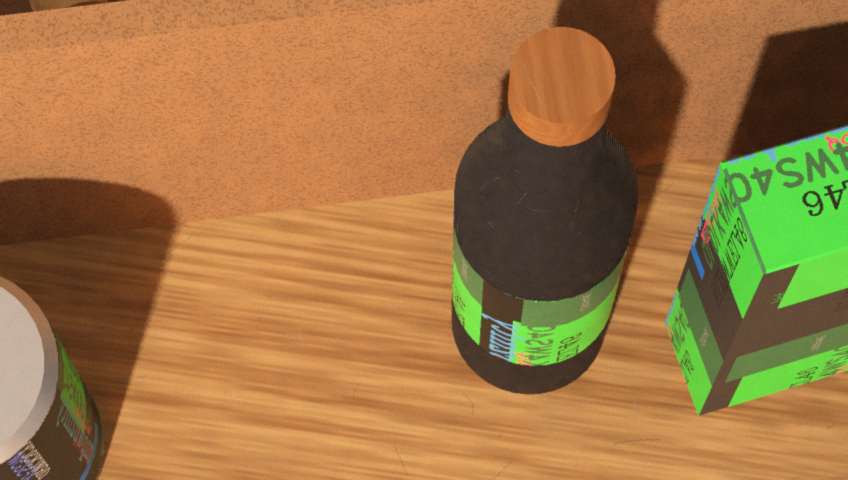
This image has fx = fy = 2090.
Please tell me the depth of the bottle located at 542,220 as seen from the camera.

The bottle located at 542,220 sits about 25.5 inches away.

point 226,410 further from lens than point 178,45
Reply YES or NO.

YES.

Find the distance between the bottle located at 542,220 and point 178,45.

5.2 inches

